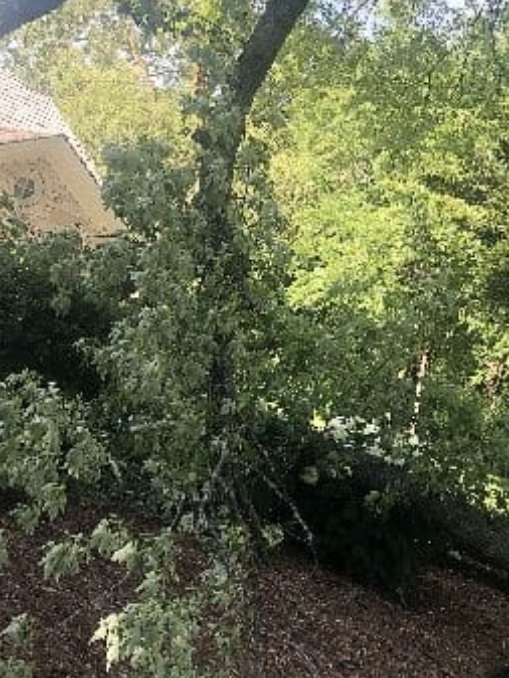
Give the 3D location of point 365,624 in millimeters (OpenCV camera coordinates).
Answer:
(734, 1836, 6954)

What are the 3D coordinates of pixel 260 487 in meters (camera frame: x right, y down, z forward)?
(0.05, 0.93, 6.79)

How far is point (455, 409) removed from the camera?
596 centimetres

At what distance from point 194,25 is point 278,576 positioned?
15.7ft

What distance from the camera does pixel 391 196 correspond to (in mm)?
14821

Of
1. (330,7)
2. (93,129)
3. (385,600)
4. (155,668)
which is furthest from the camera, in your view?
(93,129)

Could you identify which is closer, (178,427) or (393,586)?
(178,427)

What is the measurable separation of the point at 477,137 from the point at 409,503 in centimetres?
793

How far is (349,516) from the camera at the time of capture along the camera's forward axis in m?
7.55

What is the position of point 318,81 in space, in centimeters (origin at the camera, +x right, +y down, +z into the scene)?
(84, -335, 1317)

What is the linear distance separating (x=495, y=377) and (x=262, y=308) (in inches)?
527

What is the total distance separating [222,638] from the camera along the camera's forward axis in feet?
10.5

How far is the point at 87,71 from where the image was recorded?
29236mm

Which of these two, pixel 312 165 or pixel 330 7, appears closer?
pixel 330 7

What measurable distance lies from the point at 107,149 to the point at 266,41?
4.42ft

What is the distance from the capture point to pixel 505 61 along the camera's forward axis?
12.7 meters

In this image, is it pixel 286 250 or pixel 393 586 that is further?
pixel 393 586

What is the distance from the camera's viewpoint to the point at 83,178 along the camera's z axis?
1844 centimetres

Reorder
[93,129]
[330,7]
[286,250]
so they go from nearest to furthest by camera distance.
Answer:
[286,250] → [330,7] → [93,129]

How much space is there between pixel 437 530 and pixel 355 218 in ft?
25.7

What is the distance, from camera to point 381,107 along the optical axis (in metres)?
14.2

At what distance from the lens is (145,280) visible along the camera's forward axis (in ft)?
10.6

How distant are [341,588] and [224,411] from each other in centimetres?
446
